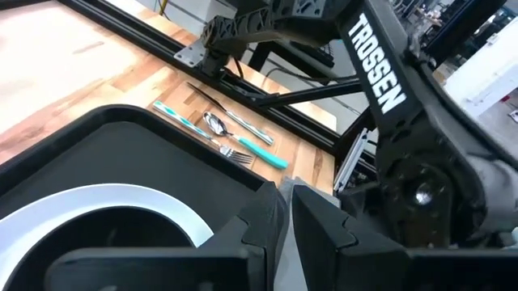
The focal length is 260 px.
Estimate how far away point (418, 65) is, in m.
0.170
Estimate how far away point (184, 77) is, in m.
0.593
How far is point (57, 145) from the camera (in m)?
0.350
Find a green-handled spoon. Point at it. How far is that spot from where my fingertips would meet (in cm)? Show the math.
Where the fingertips would meet: pixel (285, 193), depth ≈ 11.0 cm
Green-handled spoon: pixel (218, 128), depth ≈ 52.5 cm
Ahead = object depth - fingertip depth = 52.5 - 11.0 = 41.5 cm
Right of the fingertips ≈ -9.5 cm
Down from the fingertips ≈ -5.9 cm
Distance = √(ahead² + right² + down²) = √(41.5² + (-9.5)² + (-5.9)²) = 43.0 cm
